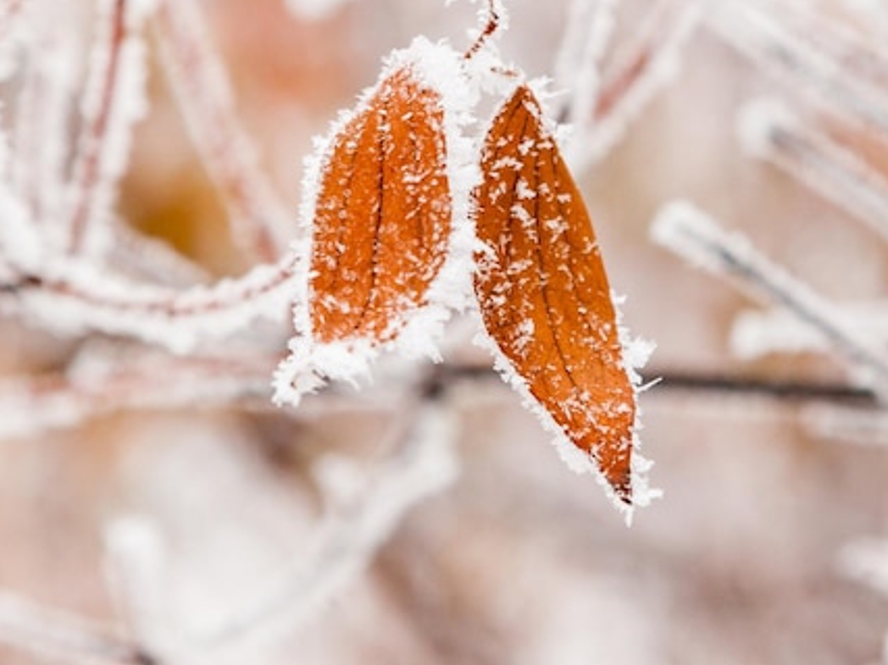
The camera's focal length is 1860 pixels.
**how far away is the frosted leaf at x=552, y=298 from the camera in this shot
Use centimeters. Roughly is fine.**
17 cm

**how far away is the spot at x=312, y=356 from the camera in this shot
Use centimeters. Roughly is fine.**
17 cm

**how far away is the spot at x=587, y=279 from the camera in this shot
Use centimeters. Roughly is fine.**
17 cm

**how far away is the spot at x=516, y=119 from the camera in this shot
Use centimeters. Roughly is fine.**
17 cm

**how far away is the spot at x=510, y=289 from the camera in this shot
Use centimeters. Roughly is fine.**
17 cm

